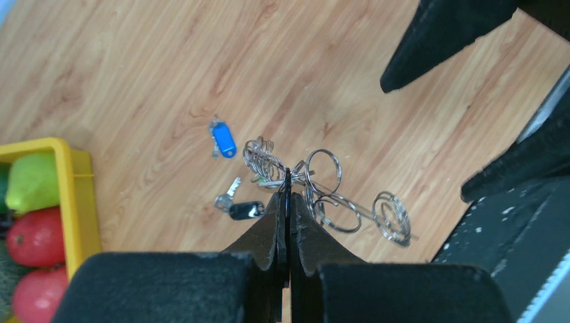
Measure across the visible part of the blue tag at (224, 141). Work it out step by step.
Real size ≈ 4.8 cm
Edge pixels: (217, 124), (232, 157)
Apparent size = √((232 − 217)² + (157 − 124)²) = 36 px
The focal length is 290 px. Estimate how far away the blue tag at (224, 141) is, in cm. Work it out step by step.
Distance = focal length × real size ÷ apparent size = 290 × 4.8 ÷ 36 = 38.7 cm
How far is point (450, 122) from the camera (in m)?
0.37
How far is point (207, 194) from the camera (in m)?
0.40
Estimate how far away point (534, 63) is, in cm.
35.8
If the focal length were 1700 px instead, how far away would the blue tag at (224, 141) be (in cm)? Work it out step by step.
Distance = focal length × real size ÷ apparent size = 1700 × 4.8 ÷ 36 = 226.7 cm
